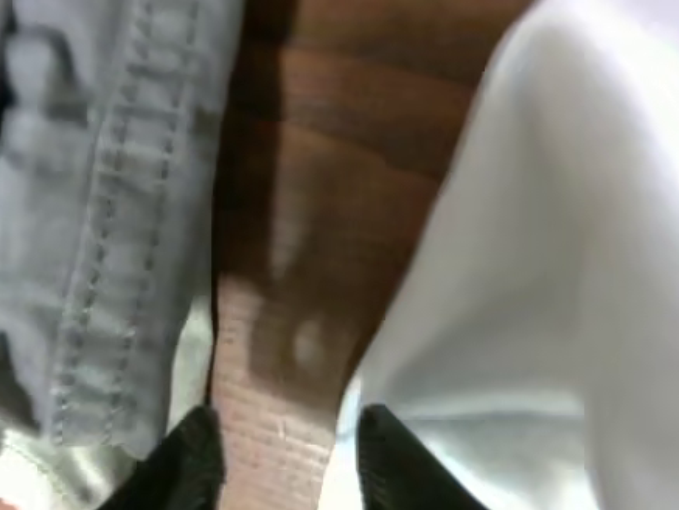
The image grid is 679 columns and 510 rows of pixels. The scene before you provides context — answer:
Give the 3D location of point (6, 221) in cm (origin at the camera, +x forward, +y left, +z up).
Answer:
(7.5, 5.3, 0.5)

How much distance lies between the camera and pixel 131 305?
74mm

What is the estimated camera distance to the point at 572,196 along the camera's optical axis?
0.085 m

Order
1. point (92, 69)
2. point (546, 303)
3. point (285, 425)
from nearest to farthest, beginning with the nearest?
point (92, 69) < point (546, 303) < point (285, 425)

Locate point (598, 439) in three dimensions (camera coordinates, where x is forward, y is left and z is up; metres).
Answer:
(0.093, -0.045, -0.032)

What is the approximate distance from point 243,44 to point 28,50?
0.037m

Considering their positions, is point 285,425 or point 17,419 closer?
point 17,419

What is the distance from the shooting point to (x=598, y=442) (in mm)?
93

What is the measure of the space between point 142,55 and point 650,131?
0.075m

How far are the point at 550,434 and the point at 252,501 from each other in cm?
6.8

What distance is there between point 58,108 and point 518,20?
71mm

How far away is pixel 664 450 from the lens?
0.294 ft

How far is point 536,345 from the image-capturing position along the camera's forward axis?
9.2cm

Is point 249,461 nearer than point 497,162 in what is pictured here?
No

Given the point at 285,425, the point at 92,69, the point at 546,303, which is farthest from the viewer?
the point at 285,425

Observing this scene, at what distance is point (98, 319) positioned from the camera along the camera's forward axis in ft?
0.239

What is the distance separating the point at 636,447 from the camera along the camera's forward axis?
0.091 meters

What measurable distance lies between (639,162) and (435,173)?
30mm

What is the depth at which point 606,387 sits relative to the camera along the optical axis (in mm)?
90

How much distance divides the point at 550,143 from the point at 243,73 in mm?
55

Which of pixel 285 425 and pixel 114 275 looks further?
pixel 285 425

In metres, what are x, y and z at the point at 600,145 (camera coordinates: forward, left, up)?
(0.081, -0.040, 0.017)

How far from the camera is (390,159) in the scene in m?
0.091
